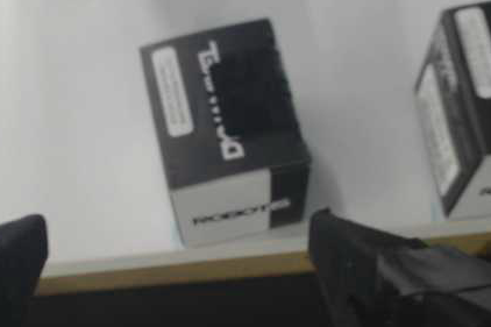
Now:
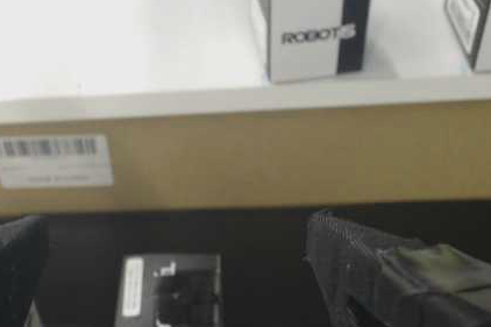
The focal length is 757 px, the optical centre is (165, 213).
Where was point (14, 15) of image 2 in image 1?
out of view
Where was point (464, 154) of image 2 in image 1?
hidden
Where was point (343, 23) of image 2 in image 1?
[273, 200]
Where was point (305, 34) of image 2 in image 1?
[223, 215]
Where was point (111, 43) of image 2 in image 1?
out of view
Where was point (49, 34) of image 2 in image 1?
out of view
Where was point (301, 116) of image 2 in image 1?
hidden
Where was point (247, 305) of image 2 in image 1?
out of view
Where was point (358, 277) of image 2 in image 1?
on the gripper
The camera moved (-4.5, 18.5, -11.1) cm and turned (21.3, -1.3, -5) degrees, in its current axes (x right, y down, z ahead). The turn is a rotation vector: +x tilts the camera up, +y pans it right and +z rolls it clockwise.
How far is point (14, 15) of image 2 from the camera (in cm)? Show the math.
Match in image 1: out of view, so can't triangulate
Estimated depth ≈ 44.8 cm
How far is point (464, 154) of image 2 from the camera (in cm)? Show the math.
Match in image 1: hidden, so can't triangulate
Estimated depth ≈ 43.6 cm
